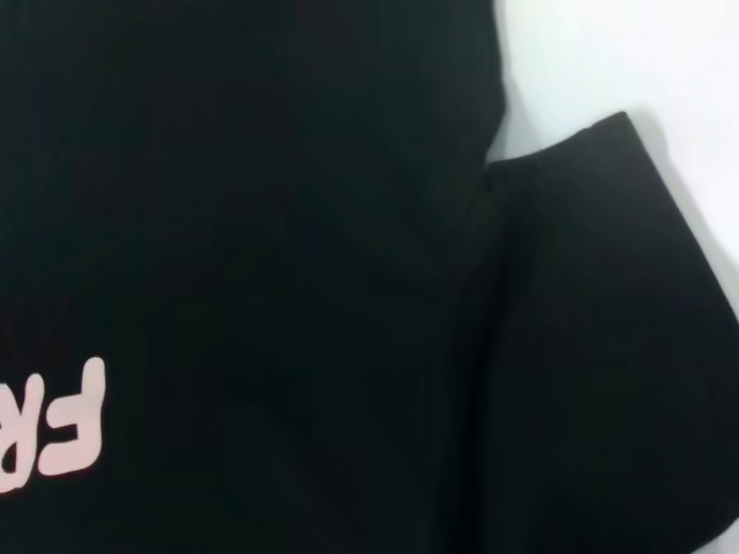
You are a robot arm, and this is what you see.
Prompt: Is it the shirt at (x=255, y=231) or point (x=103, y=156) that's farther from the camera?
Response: point (x=103, y=156)

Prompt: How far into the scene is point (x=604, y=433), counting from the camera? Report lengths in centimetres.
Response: about 20.0 centimeters

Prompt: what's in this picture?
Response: a dark garment that looks like a t-shirt, with pale pink lettering seen upside down, lying on a white surface.

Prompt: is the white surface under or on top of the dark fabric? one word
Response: under

